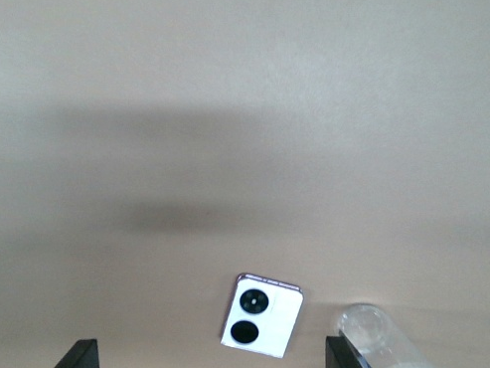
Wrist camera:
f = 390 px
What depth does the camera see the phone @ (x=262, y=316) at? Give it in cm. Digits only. 43.0
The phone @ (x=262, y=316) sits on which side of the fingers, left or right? right
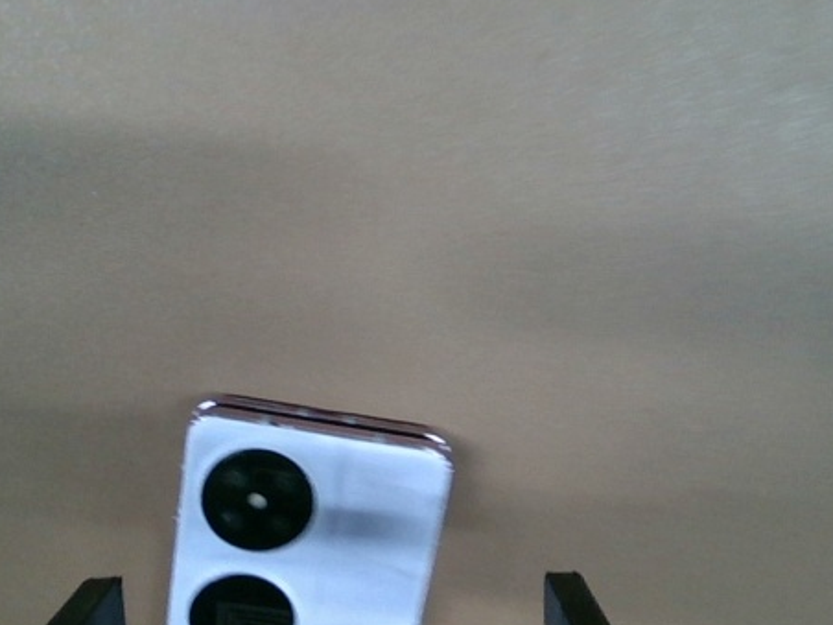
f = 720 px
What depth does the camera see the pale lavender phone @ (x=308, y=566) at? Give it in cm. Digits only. 20.3
